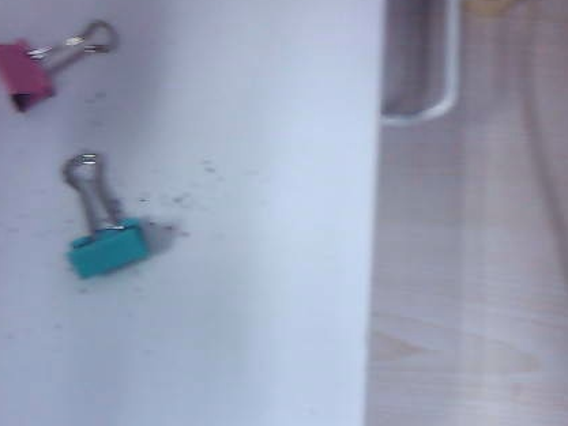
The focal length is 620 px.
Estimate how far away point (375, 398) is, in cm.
27.6
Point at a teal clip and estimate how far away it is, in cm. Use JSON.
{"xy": [115, 244], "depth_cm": 21.8}
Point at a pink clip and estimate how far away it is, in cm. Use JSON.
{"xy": [26, 78], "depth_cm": 23.9}
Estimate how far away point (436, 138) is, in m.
0.307
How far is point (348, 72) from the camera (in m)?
0.247
